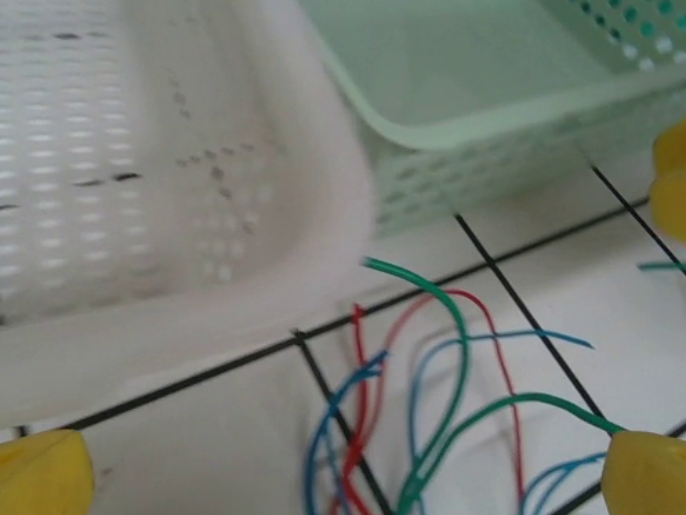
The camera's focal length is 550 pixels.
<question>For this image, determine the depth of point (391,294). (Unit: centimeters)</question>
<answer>23.5cm</answer>
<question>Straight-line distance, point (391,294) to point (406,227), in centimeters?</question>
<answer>3.3cm</answer>
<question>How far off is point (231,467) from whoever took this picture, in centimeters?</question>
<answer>18.5cm</answer>
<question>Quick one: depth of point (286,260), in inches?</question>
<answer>4.4in</answer>
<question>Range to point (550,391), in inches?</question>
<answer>8.9in</answer>
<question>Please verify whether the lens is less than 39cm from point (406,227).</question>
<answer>Yes</answer>
